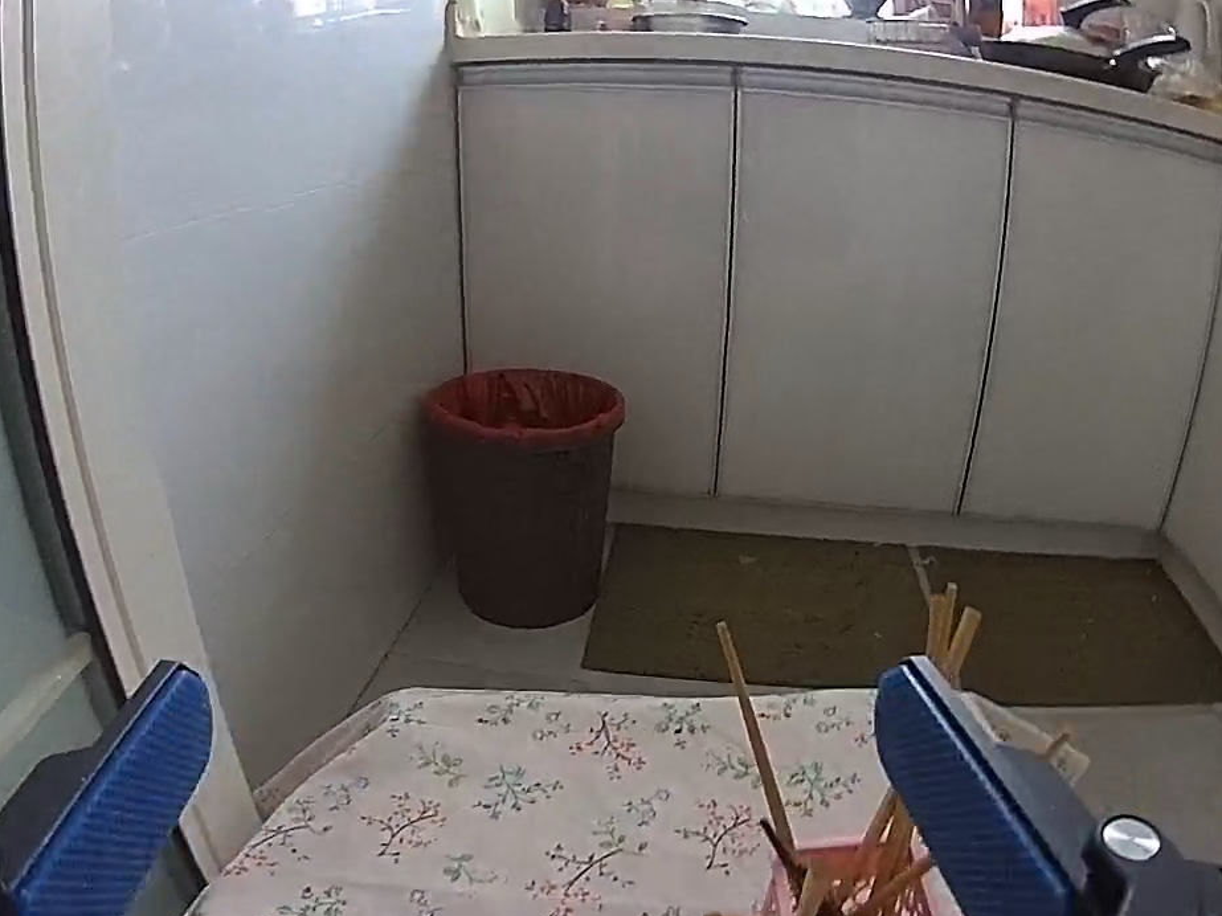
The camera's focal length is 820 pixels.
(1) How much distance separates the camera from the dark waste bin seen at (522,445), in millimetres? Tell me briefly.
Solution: The camera sees the dark waste bin seen at (522,445) at a depth of 988 millimetres.
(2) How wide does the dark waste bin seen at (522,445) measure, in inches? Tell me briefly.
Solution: The width of the dark waste bin seen at (522,445) is 9.2 inches.
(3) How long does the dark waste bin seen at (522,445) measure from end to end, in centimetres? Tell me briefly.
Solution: In real life, the dark waste bin seen at (522,445) is about 37.2 centimetres long.
